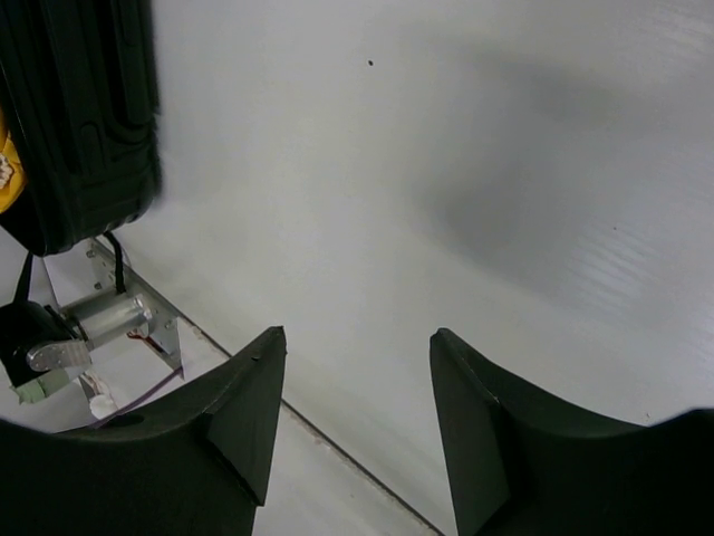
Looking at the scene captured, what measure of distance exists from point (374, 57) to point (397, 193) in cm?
7.6

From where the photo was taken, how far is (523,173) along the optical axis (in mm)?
215

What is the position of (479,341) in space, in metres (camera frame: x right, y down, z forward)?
(0.072, 0.042, 0.276)

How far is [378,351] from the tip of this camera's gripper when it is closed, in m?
0.193

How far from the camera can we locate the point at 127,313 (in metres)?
0.556

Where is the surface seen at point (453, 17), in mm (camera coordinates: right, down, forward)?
(42, -120, 204)

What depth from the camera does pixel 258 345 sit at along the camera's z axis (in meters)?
0.125

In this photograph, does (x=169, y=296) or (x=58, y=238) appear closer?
(x=58, y=238)

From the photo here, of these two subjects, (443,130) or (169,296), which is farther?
(169,296)

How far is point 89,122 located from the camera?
32.0cm

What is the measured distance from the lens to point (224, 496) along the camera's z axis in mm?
82

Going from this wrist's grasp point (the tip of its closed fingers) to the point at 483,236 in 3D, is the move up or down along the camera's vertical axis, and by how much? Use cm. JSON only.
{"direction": "up", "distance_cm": 4.2}

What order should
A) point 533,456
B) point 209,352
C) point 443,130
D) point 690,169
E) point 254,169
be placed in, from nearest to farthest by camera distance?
point 533,456 → point 690,169 → point 443,130 → point 254,169 → point 209,352

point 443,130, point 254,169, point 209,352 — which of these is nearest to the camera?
point 443,130

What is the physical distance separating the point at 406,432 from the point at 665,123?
11.02 inches

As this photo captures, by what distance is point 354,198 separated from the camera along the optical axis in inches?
11.36

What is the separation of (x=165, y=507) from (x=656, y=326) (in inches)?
8.76

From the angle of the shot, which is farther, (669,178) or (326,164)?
(326,164)

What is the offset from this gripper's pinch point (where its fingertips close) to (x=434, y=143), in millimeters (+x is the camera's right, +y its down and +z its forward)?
(40, -92, 89)

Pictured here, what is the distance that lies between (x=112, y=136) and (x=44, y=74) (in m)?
0.062

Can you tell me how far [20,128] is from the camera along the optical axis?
297mm

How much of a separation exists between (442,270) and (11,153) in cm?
31.3

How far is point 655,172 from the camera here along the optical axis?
0.597 ft

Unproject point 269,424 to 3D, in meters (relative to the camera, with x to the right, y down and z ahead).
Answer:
(-0.027, 0.042, 0.122)

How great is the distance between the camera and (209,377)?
0.099 m

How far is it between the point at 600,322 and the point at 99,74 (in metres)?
0.369

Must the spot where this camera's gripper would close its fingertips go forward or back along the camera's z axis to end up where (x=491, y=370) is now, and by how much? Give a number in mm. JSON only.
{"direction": "back", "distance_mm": 46}
